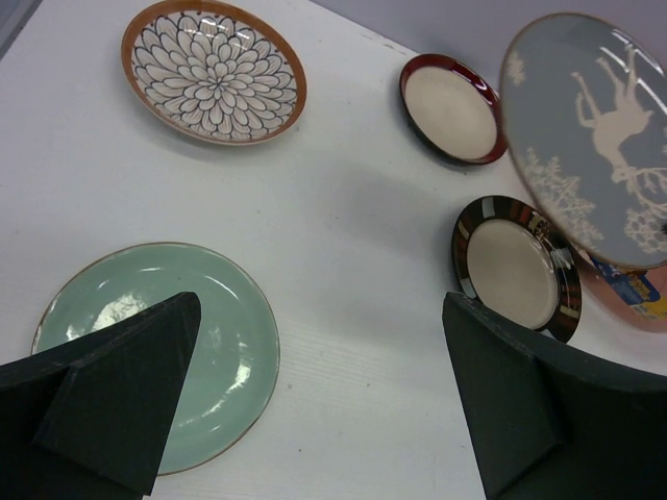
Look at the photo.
[request] Which is nearer to us in this shot, the surface at x=370, y=78 or the surface at x=612, y=102?
[reply] The surface at x=612, y=102
[request] depth of the surface at x=145, y=359
[reply] 10.8 cm
[request] What is the true 3D distance from the surface at x=370, y=78 to the surface at x=177, y=347?
[reply] 55.0 cm
[request] Q: distance between the surface at x=302, y=18 and the surface at x=385, y=483?
[reply] 60.1 cm
